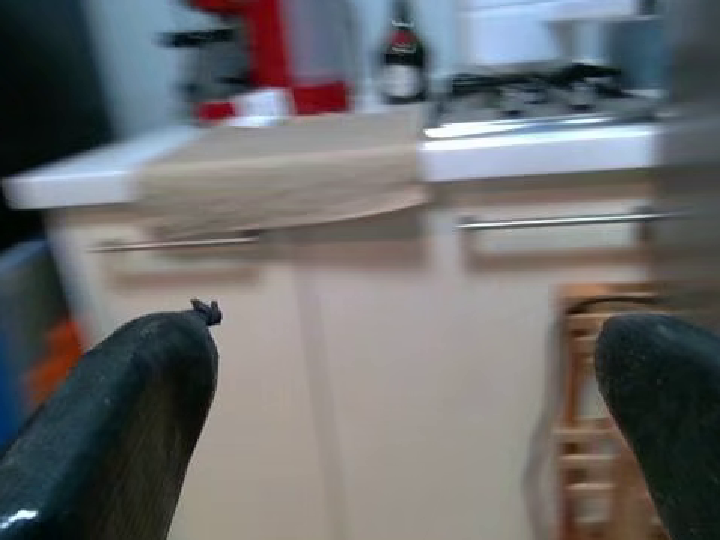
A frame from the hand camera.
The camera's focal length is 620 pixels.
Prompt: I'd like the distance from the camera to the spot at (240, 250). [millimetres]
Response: 717 mm

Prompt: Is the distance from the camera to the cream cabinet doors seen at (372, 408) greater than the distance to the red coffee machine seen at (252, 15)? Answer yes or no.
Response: no

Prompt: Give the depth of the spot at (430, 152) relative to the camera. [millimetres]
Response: 638 mm

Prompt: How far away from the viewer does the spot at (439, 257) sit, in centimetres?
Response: 68.6 cm

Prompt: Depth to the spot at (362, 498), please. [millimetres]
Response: 832 mm

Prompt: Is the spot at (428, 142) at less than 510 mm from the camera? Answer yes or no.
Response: no

